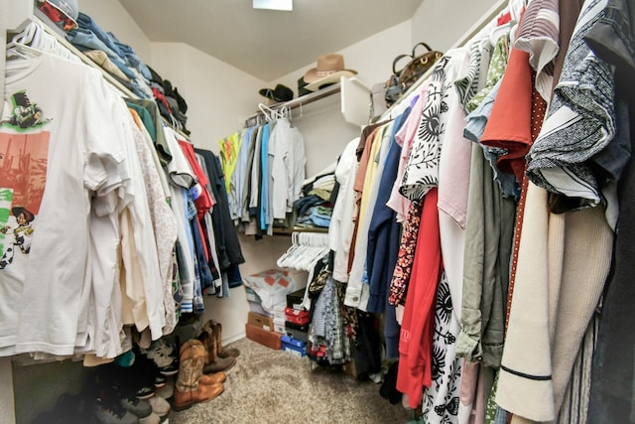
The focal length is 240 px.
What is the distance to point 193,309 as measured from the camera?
102cm

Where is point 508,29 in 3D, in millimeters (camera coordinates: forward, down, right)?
(487, -371, 388)

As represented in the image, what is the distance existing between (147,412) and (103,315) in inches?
28.0

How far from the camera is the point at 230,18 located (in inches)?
61.2

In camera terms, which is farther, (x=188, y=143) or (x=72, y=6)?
(x=188, y=143)

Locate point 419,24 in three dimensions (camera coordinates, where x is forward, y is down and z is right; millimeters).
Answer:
(1541, -1207, 655)

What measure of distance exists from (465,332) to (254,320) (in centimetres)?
179

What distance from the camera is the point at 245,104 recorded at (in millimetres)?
2158

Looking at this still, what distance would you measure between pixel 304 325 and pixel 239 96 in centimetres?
194

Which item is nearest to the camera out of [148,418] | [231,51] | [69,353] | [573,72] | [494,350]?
[573,72]

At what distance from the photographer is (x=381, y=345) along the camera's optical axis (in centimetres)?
138

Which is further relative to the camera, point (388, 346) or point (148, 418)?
point (148, 418)

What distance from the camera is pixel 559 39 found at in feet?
1.14

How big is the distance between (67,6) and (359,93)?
4.57 ft

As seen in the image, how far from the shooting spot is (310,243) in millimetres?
1588

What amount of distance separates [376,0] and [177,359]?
236 cm

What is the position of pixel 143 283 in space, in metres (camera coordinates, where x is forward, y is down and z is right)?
(0.63, 0.19, -0.46)

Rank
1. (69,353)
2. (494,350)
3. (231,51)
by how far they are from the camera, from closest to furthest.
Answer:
(494,350) < (69,353) < (231,51)

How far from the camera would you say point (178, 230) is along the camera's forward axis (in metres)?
0.86

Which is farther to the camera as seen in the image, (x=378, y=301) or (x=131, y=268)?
(x=378, y=301)

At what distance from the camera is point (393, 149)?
780mm

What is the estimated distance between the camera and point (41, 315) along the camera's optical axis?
1.73 feet

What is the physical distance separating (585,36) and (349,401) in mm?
1469
